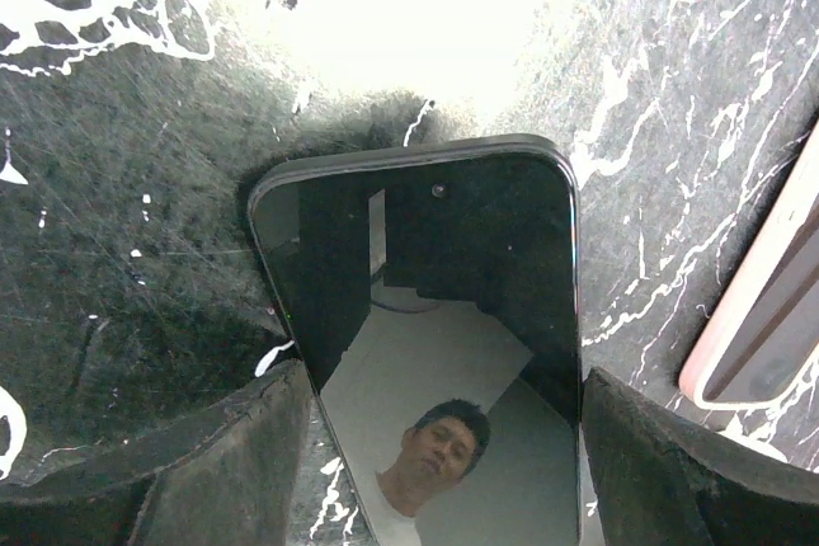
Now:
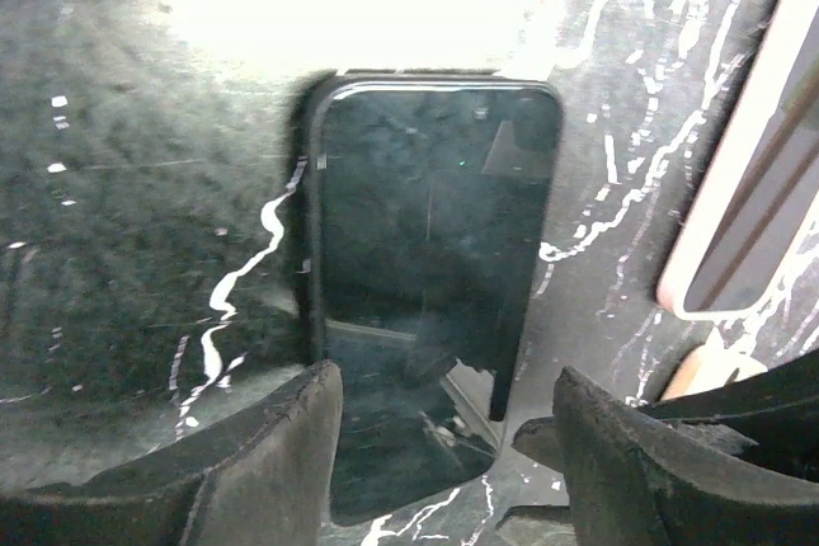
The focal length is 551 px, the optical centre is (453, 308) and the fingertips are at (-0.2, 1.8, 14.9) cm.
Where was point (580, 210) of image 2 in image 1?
[609, 302]
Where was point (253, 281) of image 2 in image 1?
[291, 355]
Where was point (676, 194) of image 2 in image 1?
[704, 290]
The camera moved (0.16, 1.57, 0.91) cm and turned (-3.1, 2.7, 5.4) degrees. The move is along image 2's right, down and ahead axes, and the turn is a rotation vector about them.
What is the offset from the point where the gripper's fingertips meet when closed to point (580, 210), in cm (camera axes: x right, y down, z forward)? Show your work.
In image 1: (609, 302)
Lens distortion: small
Without the rotation = (609, 302) rotated by (3.1, -2.7, -5.4) degrees = (579, 259)
Disparity in y = 259 - 210 = 49 px
Pixels from centre = 259 - 308 = -49 px
Depth = (focal length × move down - pixels from centre × move ahead) / disparity = (551 × 1.57 - (-49) × 0.91) / 49 = (865.07 - (-44.59)) / 49 = 909.66 / 49 = 18.6 cm
Right of the camera = (x - centre x) × depth / focal length = (580 - 453) × 18.6 / 551 = 4.3 cm
Down from the camera = (y - centre y) × depth / focal length = (210 - 308) × 18.6 / 551 = -3.3 cm
Offset = (right, down, depth) - fingertips = (4.3, -3.3, 18.6) - (-0.2, 1.8, 14.9) = (4.5, -5.1, 3.7) cm
If I closed now, would that point be between the fingertips? no
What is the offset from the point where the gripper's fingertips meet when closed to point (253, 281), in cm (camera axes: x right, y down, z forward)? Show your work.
In image 1: (291, 355)
Lens distortion: small
Without the rotation = (291, 355) rotated by (3.1, -2.7, -5.4) degrees = (267, 342)
Disparity in y = 342 - 281 = 61 px
Pixels from centre = 342 - 308 = 34 px
Depth = (focal length × move down - pixels from centre × move ahead) / disparity = (551 × 1.57 - 34 × 0.91) / 61 = (865.07 - 30.94) / 61 = 834.13 / 61 = 13.7 cm
Right of the camera = (x - centre x) × depth / focal length = (253 - 453) × 13.7 / 551 = -5.0 cm
Down from the camera = (y - centre y) × depth / focal length = (281 - 308) × 13.7 / 551 = -0.7 cm
Offset = (right, down, depth) - fingertips = (-5.0, -0.7, 13.7) - (-0.2, 1.8, 14.9) = (-4.8, -2.5, -1.2) cm
If I closed now, would that point be between the fingertips? no
